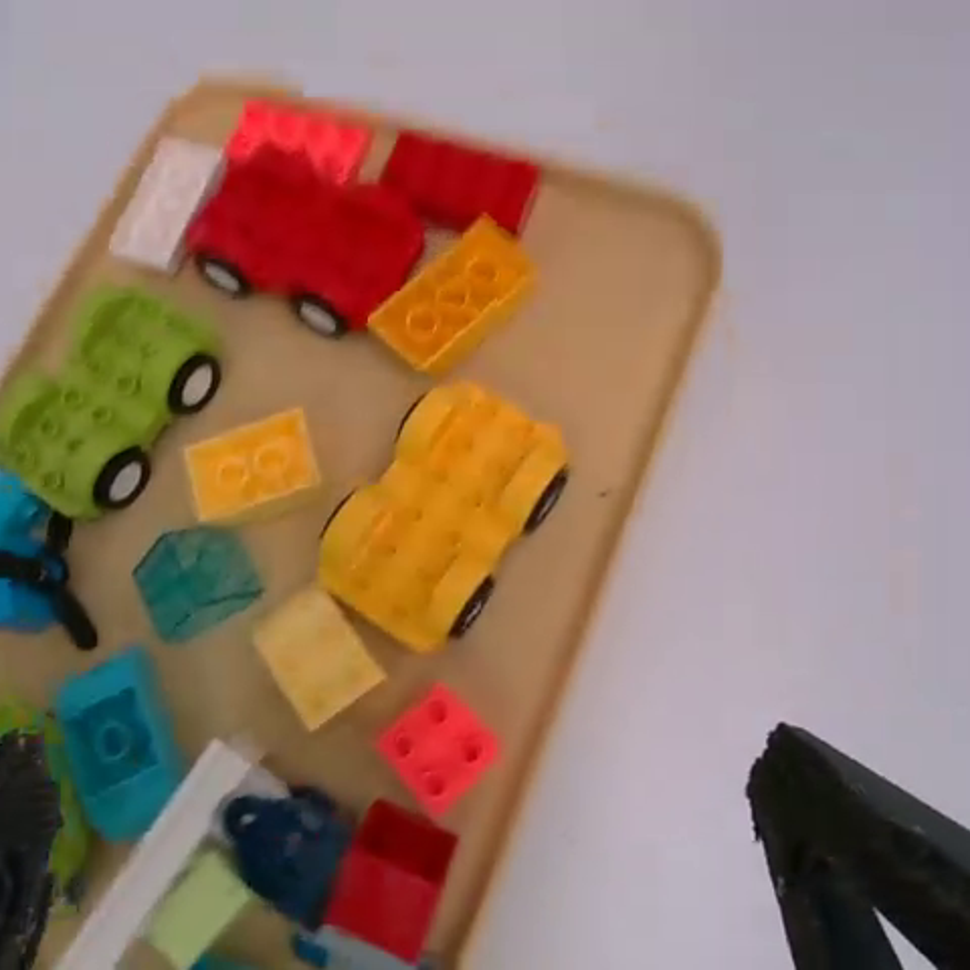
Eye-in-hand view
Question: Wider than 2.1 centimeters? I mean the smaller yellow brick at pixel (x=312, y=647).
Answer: Yep

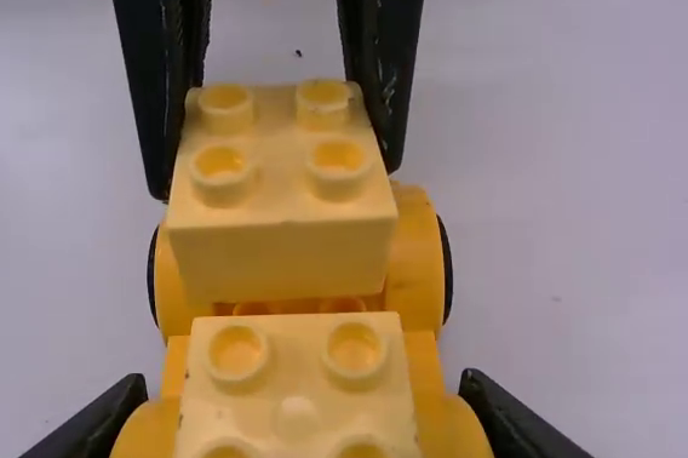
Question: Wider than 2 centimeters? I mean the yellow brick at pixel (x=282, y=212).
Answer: Yep

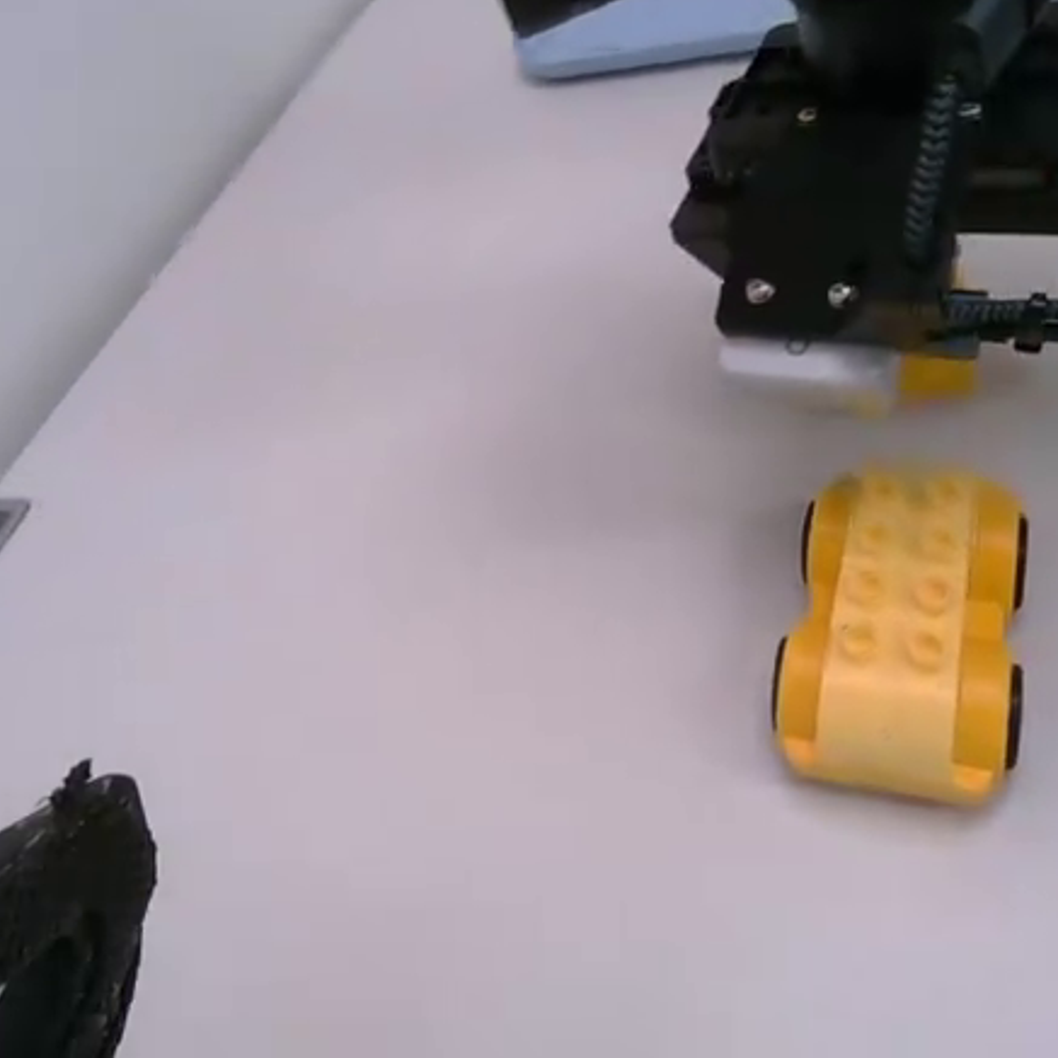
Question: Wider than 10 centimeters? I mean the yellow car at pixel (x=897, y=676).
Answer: Nope

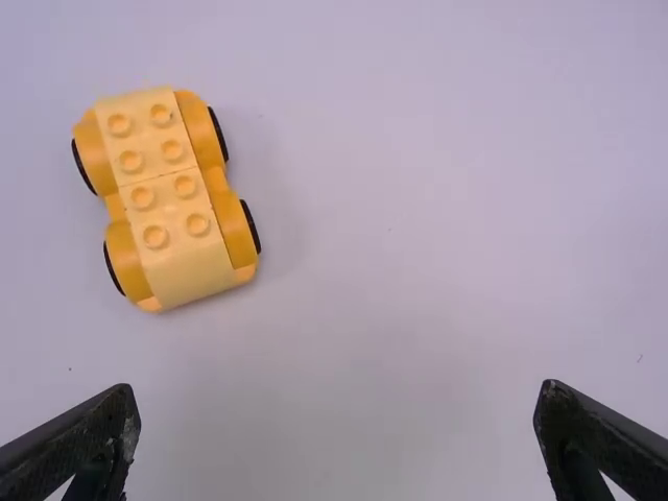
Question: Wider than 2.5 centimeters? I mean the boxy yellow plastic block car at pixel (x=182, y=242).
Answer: Yep

